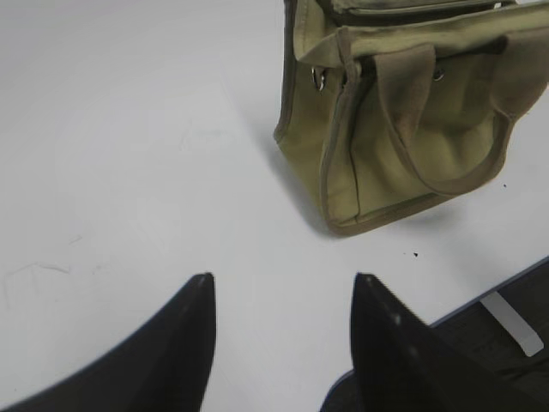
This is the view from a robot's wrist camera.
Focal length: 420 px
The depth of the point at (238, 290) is 14 inches.
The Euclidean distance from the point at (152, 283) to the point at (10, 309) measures 4 inches.
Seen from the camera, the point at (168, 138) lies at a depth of 19 inches.
